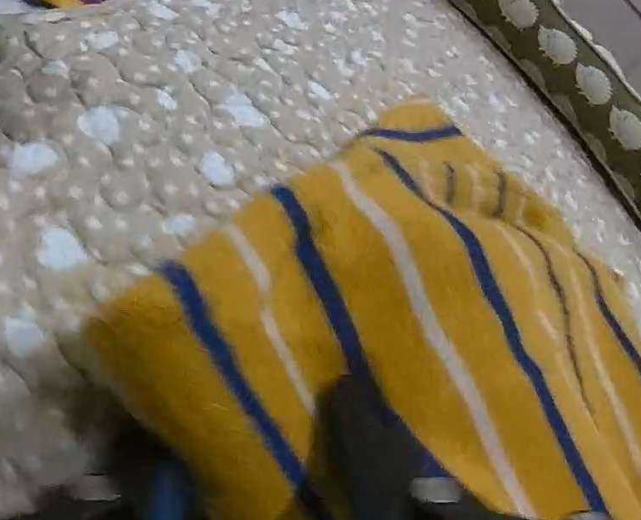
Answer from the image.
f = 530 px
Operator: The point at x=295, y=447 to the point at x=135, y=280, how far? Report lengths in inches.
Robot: The vector from the point at x=295, y=447 to the point at x=135, y=280 has a length of 2.4 inches.
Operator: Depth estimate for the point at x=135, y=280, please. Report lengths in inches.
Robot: The depth of the point at x=135, y=280 is 4.9 inches.
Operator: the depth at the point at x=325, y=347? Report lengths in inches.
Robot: The picture puts the point at x=325, y=347 at a depth of 4.2 inches.
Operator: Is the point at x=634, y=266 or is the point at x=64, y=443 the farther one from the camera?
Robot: Depth comparison of the point at x=634, y=266 and the point at x=64, y=443: the farther is the point at x=634, y=266.
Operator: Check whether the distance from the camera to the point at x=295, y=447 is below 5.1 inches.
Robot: Yes.
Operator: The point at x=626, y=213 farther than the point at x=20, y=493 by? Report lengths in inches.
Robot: Relative to the point at x=20, y=493, the point at x=626, y=213 is further back by 14.6 inches.
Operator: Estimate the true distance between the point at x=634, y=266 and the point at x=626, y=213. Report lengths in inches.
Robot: The point at x=634, y=266 and the point at x=626, y=213 are 3.0 inches apart.
